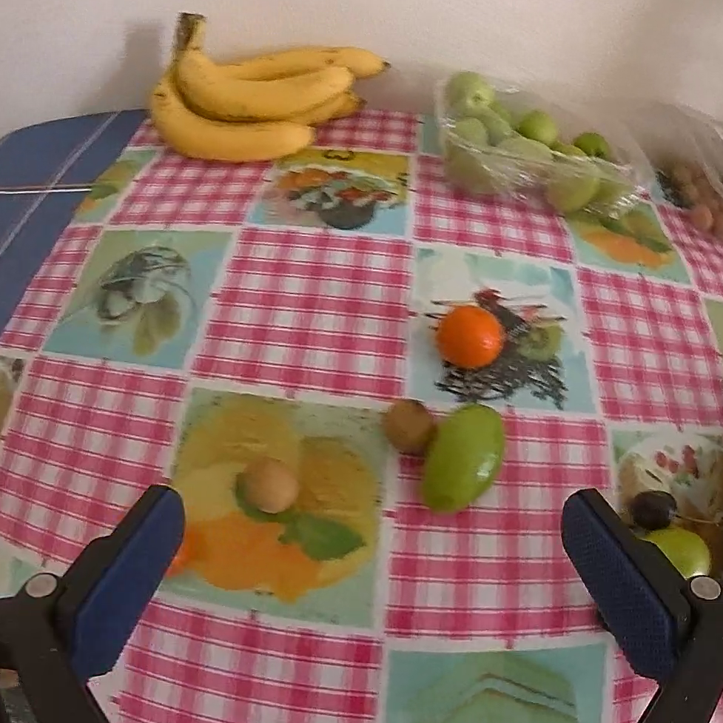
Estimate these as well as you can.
Taking depth into account, the green mango near (462, 457) and the small orange near (470, 337) are 7.1 cm apart.
The z-distance from the camera to the green mango near (462, 457) is 20.0 cm.
The depth of the tan round fruit near (272, 483) is 20.1 cm.
From the image, the width of the kiwi near (411, 427) is estimated at 2.6 cm.
The image puts the kiwi near (411, 427) at a depth of 21.9 cm.
